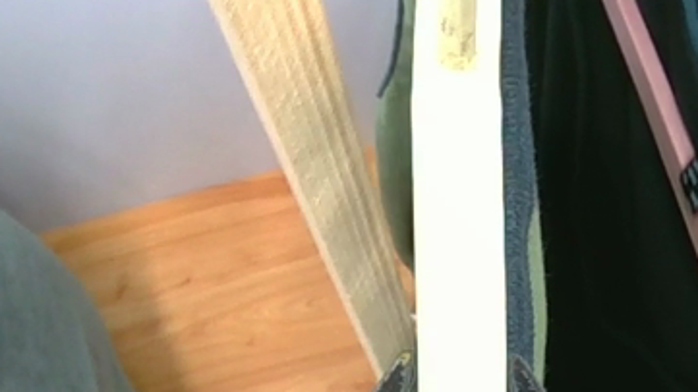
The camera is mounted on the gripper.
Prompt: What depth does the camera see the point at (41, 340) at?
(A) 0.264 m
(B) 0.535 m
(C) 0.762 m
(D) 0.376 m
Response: B

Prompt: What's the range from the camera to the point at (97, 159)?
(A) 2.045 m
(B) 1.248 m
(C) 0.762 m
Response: C

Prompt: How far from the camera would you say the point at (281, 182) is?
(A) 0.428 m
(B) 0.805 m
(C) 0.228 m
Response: B

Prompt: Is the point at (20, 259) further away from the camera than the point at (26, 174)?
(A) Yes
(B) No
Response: B

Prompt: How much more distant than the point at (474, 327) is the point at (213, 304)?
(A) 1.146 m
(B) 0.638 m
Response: B

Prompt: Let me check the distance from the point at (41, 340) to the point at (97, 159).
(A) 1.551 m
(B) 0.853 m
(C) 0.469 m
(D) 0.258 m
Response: D

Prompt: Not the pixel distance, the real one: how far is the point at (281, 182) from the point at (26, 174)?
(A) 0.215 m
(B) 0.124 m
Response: A

